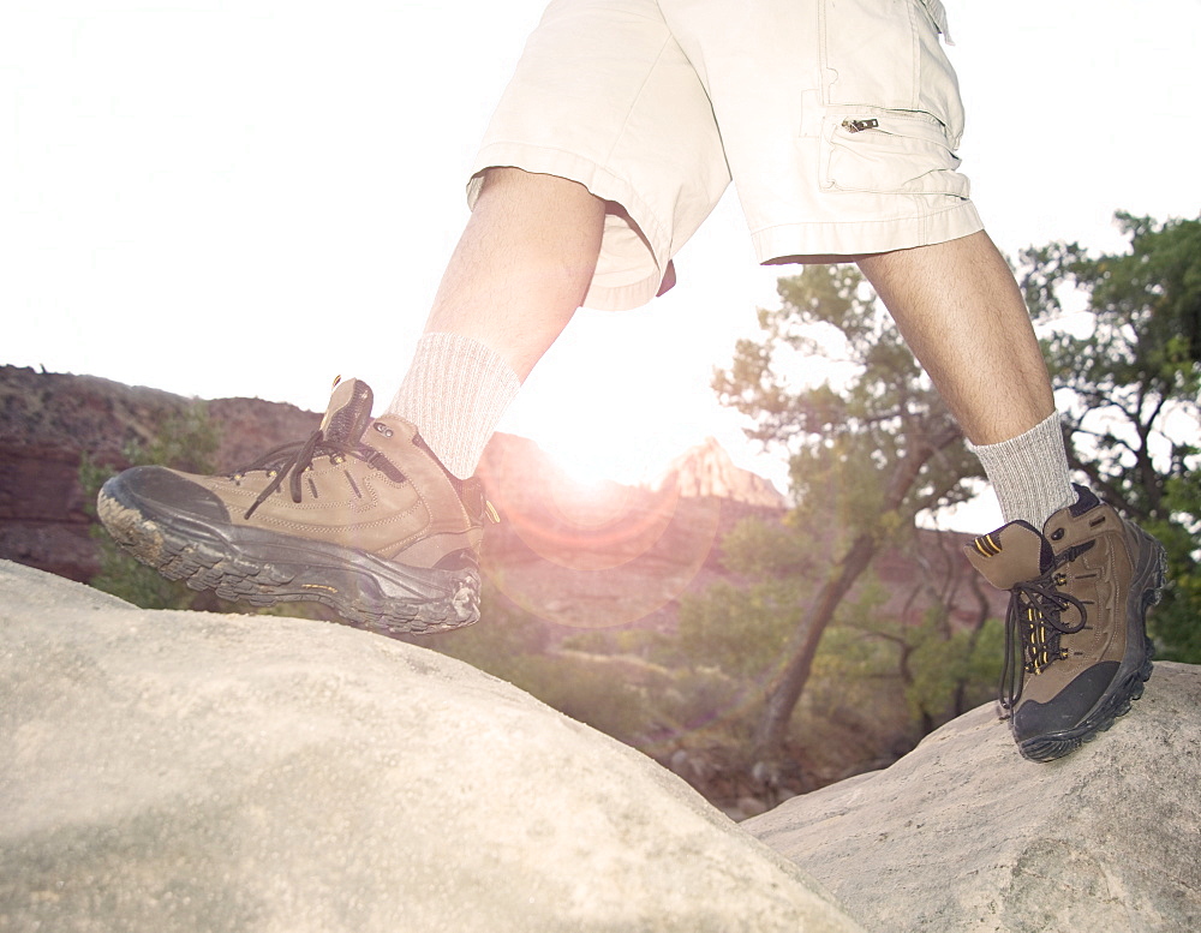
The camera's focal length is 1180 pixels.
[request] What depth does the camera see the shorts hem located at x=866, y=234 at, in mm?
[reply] 949
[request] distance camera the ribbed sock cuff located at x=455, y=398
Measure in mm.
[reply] 956
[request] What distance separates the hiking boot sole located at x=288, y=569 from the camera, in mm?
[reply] 904
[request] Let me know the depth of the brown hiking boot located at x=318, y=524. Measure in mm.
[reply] 914
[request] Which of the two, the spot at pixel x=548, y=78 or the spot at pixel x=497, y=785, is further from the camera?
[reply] spot at pixel x=548, y=78
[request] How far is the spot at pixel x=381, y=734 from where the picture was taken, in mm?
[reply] 694
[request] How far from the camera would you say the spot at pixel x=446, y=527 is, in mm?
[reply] 949
